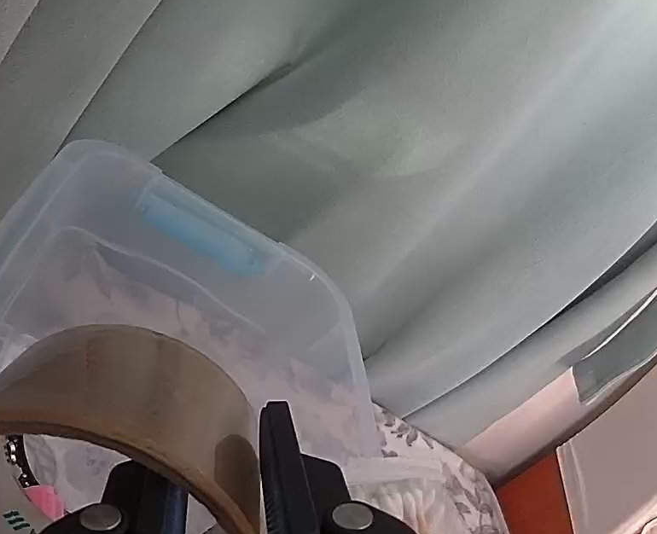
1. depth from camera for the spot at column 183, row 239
~335 millimeters
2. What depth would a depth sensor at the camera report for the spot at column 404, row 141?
~380 millimeters
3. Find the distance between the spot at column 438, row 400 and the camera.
~593 millimeters
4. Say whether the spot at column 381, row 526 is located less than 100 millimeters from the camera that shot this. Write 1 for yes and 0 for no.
1
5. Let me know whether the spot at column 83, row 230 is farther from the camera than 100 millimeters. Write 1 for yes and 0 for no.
1
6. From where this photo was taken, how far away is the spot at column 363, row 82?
~350 millimeters
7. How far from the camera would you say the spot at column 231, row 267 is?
~351 millimeters
